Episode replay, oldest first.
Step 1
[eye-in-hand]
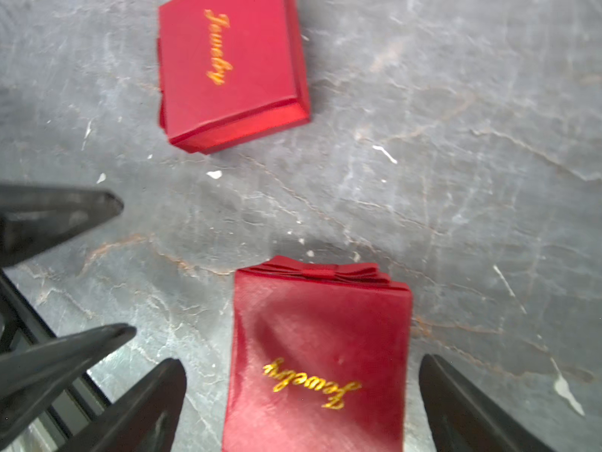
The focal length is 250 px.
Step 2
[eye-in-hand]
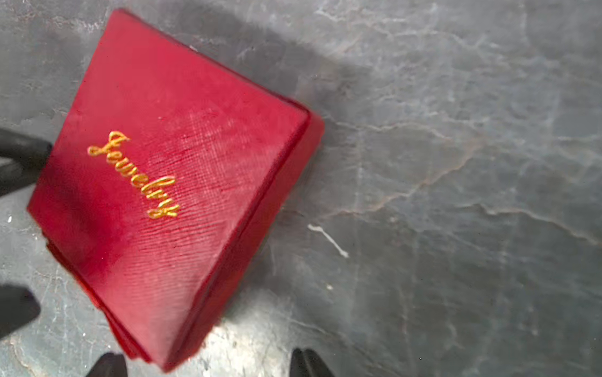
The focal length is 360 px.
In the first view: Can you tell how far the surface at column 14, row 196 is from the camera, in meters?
0.091
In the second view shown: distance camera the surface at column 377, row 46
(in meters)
0.129
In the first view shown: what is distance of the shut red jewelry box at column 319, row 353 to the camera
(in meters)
0.112
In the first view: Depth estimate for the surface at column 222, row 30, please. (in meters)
0.142
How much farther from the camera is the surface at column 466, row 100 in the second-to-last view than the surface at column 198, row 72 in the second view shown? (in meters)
0.027
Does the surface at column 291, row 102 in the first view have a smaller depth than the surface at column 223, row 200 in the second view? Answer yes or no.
no
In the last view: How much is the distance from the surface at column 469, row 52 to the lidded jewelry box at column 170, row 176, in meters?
0.097
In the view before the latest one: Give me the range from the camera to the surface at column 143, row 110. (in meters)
0.208
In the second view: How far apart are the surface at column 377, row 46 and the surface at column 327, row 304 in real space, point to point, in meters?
0.082
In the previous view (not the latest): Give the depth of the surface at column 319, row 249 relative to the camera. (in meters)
0.154
